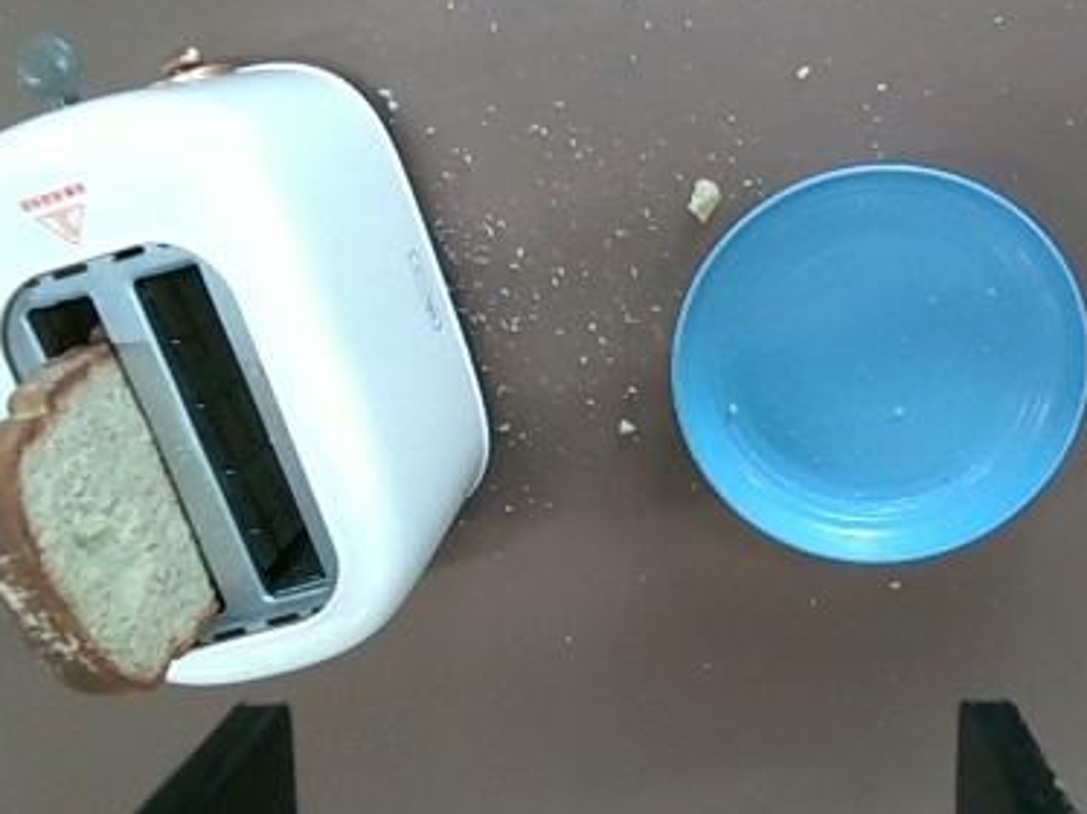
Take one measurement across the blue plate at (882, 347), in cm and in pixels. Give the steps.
Actual size ~ 19.4 cm
Opposite edges: (882, 167), (882, 559)
Size in the image = 559 - 167 = 392 px
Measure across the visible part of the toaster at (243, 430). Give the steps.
Actual size ~ 21.7 cm
Opposite edges: (120, 94), (328, 658)
Size in the image = sqrt((328 - 120)**2 + (658 - 94)**2) = 601 px
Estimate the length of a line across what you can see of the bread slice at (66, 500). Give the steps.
Actual size ~ 10.5 cm
Opposite edges: (20, 387), (141, 686)
Size in the image = sqrt((141 - 20)**2 + (686 - 387)**2) = 323 px
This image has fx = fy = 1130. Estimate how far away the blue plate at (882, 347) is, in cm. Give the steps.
Depth = focal length * actual size / size in the image = 1130 * 19.4 / 392 = 55.9 cm
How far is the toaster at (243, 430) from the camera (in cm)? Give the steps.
Depth = focal length * actual size / size in the image = 1130 * 21.7 / 601 = 40.8 cm
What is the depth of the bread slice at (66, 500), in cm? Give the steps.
Depth = focal length * actual size / size in the image = 1130 * 10.5 / 323 = 36.7 cm
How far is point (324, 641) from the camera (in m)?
0.420
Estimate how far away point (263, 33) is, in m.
0.522
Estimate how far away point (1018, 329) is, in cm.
53.9
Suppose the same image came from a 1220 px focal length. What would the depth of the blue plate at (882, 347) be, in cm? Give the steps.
Depth = focal length * actual size / size in the image = 1220 * 19.4 / 392 = 60.4 cm
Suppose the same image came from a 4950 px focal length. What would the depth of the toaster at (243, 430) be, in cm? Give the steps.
Depth = focal length * actual size / size in the image = 4950 * 21.7 / 601 = 178.7 cm
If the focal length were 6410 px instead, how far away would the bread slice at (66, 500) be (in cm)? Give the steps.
Depth = focal length * actual size / size in the image = 6410 * 10.5 / 323 = 208.4 cm
